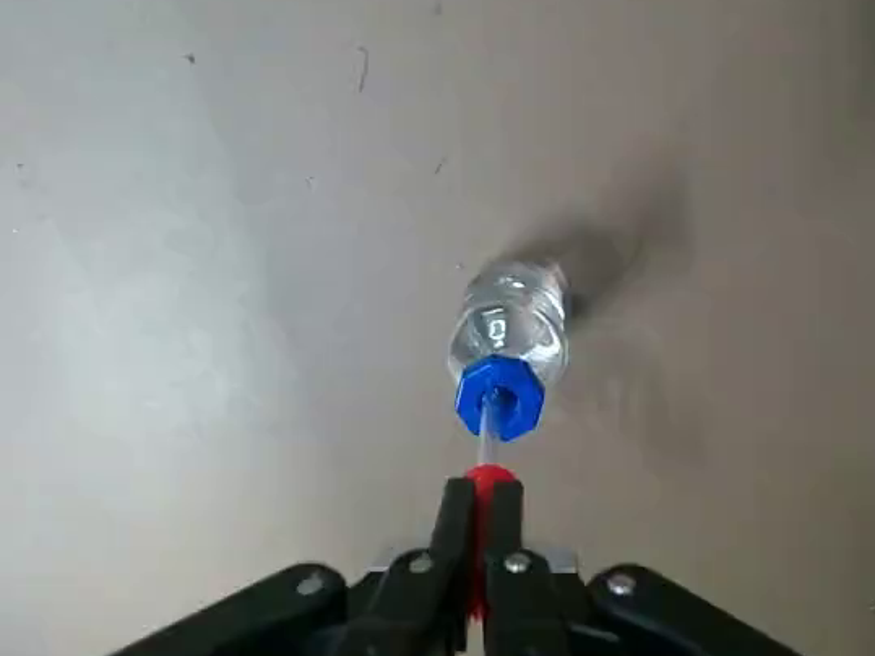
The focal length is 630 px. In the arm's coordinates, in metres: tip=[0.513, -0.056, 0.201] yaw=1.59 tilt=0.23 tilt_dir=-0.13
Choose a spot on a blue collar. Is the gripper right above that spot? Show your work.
Blue collar: pixel (495, 397)
Where the gripper would land: (513, 304)
Gap right in the picture ≈ -0.004 m
Gap up in the picture ≈ -0.018 m
Picture right, in the arm's axes = (cos(yaw), sin(yaw)) = (cos(1.59), sin(1.59)) = (-0.019, 1.000)
Picture up, in the arm's axes = (-sin(yaw), cos(yaw)) = (-1.000, -0.019)
Move = gap right × picture right + gap up × picture up = -0.004 × (-0.019, 1.000) + (-0.018) × (-1.000, -0.019) = (0.018, -0.004) m
New position = tip + move = (0.513, -0.056) + (0.018, -0.004) = (0.531, -0.060) m
Distance to move = √(0.018² + (-0.004)²) = 0.018 m
Lined up (within 0.02 m)? 0.018 < 0.02, so yes
